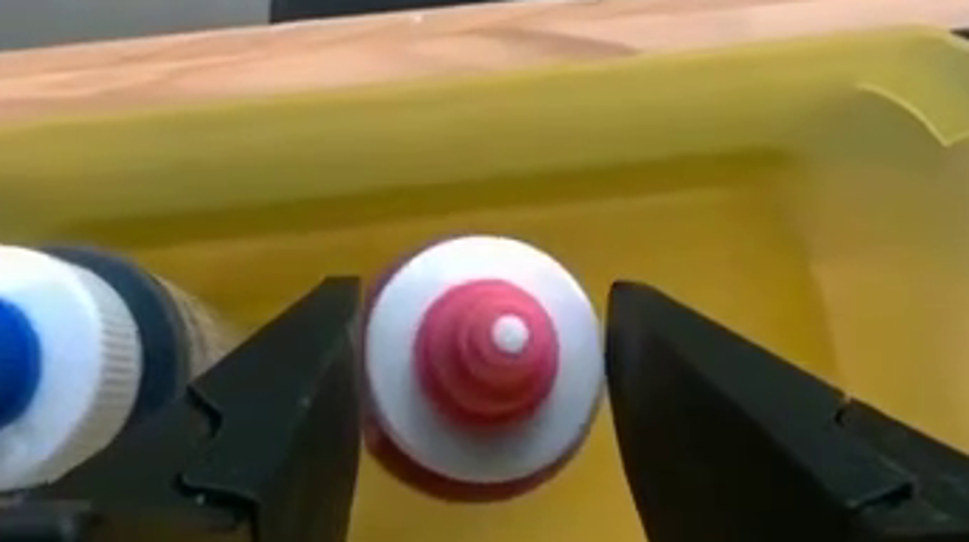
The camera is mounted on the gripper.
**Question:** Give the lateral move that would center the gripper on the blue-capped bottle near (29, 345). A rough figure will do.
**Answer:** 5 cm left.

